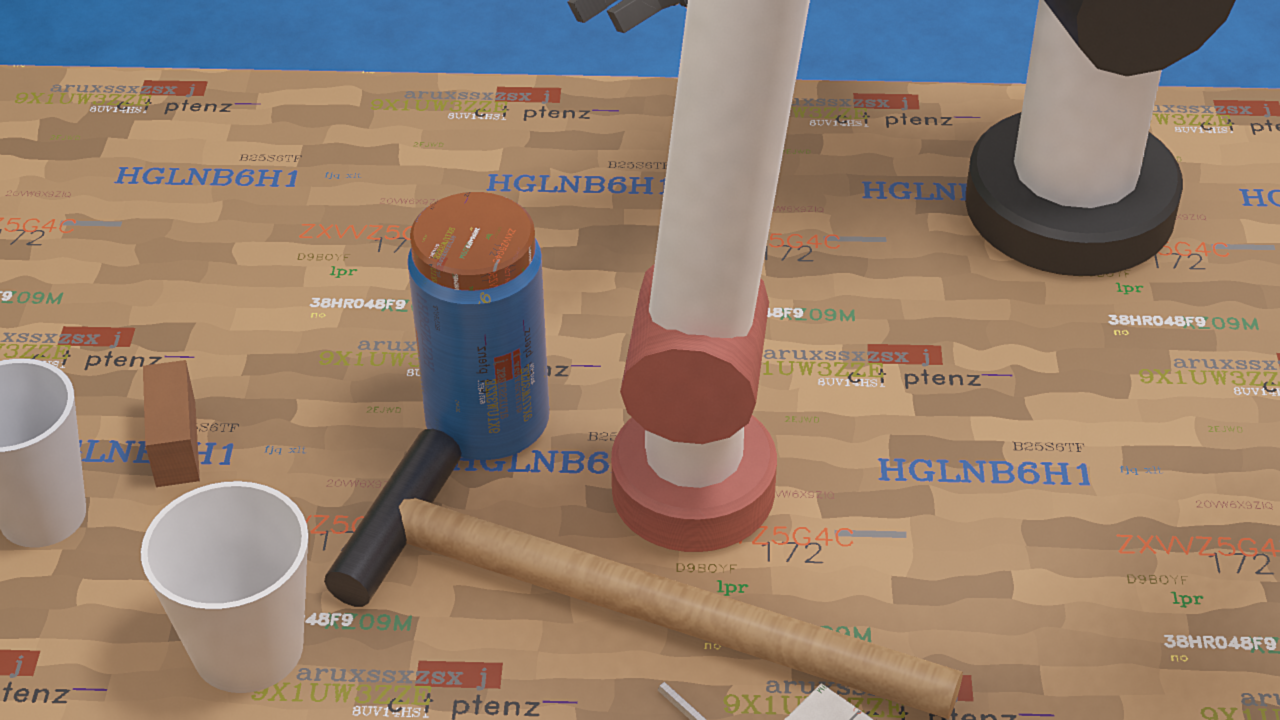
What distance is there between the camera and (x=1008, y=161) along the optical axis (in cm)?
131.8

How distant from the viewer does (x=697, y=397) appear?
1063 millimetres

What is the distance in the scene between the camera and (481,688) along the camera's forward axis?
3.540ft

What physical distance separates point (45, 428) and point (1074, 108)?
0.612 m

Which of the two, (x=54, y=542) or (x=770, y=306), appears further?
(x=770, y=306)

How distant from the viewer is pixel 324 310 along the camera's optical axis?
4.189ft

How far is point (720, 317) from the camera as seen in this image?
104.0 cm

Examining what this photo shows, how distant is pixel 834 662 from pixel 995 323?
0.954 ft

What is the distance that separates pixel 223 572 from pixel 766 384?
1.094 ft

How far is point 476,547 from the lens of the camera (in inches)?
44.00

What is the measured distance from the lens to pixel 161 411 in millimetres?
1170

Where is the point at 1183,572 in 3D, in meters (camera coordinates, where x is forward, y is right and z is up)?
(1.130, 0.290, -0.114)

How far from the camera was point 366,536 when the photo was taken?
1116mm

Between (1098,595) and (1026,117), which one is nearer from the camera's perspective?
(1098,595)

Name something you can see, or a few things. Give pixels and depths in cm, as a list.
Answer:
- cup (42,462): 109.6 cm
- jar (480,323): 110.7 cm

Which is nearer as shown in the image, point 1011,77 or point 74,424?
point 74,424

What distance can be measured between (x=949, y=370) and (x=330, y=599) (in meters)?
0.384

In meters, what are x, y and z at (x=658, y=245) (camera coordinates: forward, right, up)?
(1.039, 0.009, 0.056)
